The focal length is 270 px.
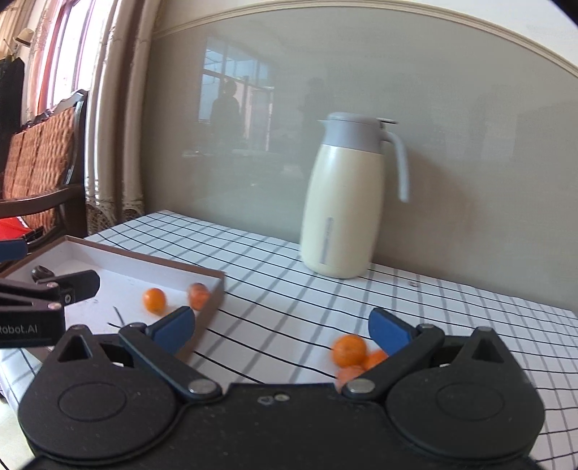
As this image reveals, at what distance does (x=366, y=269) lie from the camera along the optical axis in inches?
18.78

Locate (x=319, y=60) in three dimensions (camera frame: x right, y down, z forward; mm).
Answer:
(76, -388, 462)

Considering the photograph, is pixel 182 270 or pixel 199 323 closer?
pixel 199 323

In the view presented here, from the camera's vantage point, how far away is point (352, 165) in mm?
391

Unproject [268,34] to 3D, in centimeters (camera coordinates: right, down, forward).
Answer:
(-3.2, -48.6, 47.7)

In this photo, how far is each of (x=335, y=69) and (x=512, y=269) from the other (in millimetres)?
568

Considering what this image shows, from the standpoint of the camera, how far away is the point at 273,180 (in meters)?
0.59

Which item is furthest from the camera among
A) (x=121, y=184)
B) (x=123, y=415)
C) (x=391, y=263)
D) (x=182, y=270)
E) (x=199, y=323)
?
(x=121, y=184)

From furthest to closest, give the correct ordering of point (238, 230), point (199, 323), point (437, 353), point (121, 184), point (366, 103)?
1. point (121, 184)
2. point (238, 230)
3. point (366, 103)
4. point (199, 323)
5. point (437, 353)

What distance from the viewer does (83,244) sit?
1.236 feet

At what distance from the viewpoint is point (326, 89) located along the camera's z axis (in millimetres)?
480

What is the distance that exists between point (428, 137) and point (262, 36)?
0.43 metres

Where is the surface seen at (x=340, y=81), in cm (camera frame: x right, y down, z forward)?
(11.7, -33.3, 46.3)

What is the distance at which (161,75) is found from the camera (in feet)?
2.01

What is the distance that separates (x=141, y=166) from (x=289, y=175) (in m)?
0.50

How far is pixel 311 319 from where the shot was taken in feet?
1.15

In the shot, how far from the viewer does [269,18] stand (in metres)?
0.46

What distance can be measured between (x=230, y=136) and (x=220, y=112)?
2.71 inches

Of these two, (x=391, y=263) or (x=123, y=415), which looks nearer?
(x=123, y=415)

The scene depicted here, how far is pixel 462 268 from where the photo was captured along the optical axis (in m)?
0.47

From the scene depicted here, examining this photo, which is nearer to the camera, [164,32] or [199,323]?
[199,323]

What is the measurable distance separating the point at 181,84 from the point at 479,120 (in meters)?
0.72

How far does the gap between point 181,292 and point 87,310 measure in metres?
0.14
